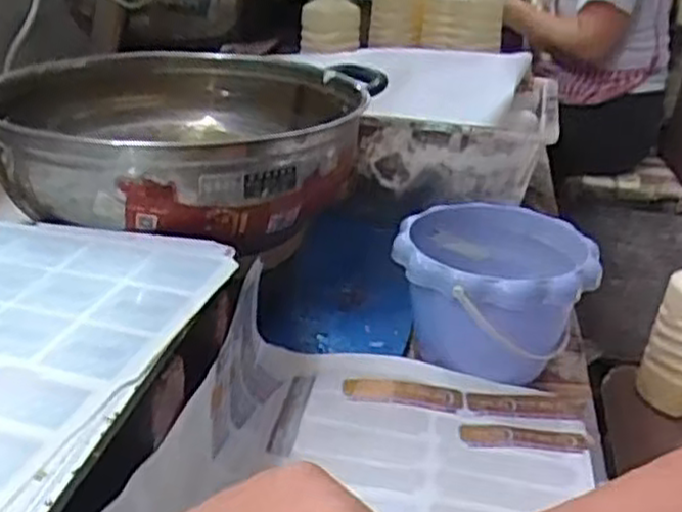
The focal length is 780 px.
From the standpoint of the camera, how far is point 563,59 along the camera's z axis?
8.161 feet

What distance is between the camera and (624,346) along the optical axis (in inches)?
53.55

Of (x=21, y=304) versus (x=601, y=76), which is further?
(x=601, y=76)

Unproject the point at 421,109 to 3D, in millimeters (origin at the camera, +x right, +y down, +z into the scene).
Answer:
(129, -235, 1263)

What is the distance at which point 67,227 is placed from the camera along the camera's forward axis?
0.559 metres

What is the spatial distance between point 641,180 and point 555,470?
1742 mm

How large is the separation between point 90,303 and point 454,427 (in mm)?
281

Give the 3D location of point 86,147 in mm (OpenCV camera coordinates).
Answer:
(-176, -74, 532)

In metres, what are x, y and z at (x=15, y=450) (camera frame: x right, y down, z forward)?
(-0.149, 0.089, 0.351)

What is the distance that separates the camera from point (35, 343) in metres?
0.426

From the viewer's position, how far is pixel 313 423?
57.2 centimetres

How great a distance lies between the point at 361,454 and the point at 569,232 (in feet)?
0.847

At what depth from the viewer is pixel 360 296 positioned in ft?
2.479

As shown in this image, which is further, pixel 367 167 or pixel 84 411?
pixel 367 167

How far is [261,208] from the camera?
570mm

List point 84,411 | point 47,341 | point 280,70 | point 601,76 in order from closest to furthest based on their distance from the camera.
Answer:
point 84,411
point 47,341
point 280,70
point 601,76

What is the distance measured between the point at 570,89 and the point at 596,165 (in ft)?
0.791

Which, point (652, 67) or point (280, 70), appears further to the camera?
point (652, 67)

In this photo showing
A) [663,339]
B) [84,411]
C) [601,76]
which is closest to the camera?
[84,411]

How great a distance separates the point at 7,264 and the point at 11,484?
214 millimetres

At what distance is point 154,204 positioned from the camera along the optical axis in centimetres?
54.2

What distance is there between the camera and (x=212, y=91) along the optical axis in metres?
0.810

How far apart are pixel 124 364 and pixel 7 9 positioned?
0.926 metres
